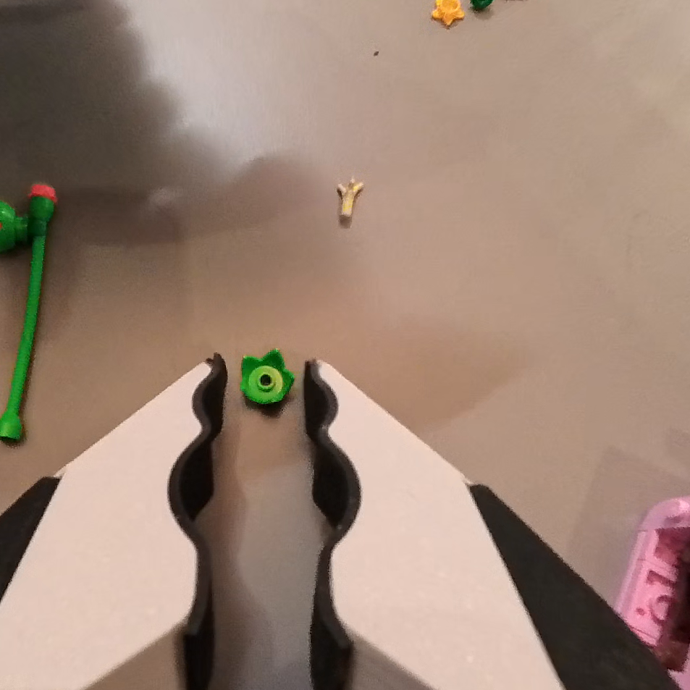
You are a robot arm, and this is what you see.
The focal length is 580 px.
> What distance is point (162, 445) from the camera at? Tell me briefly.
Maybe 9.6 centimeters.
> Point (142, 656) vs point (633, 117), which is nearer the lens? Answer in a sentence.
Point (142, 656) is in front.
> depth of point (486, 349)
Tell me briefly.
Close to 16.8 centimeters.
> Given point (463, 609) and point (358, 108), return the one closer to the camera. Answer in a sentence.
Point (463, 609) is closer.
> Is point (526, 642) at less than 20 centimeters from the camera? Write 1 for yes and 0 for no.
1
